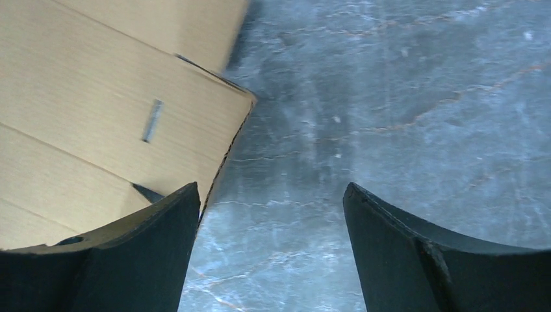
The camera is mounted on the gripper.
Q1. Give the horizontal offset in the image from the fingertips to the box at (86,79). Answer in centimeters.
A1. My estimate is 12.2 centimeters left.

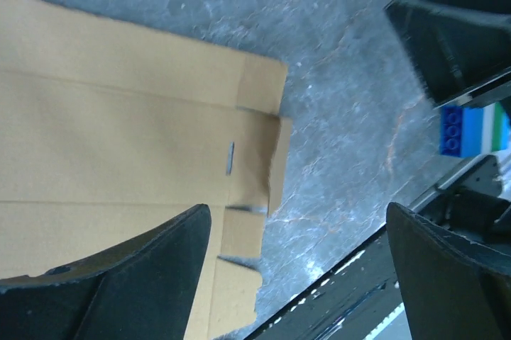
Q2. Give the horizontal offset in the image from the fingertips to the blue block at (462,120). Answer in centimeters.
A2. My estimate is 20.0 centimeters right.

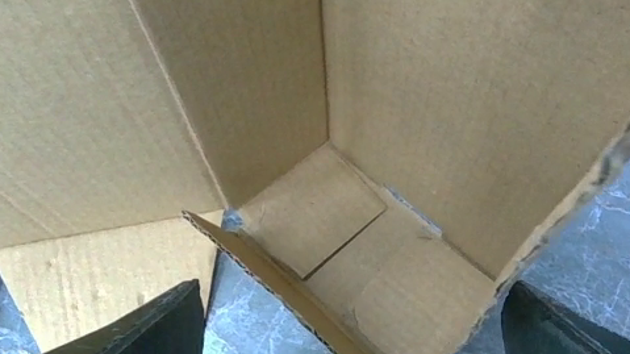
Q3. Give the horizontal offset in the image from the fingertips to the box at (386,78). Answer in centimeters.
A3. My estimate is 1.0 centimeters right.

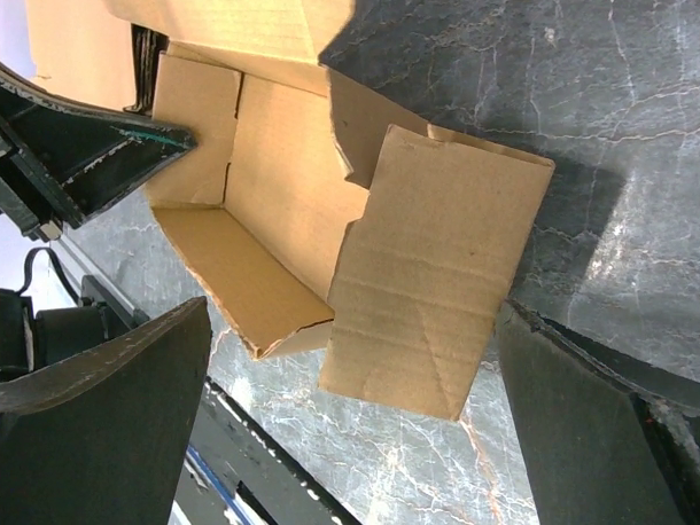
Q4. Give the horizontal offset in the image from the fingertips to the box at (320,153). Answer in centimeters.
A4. My estimate is 1.5 centimeters left.

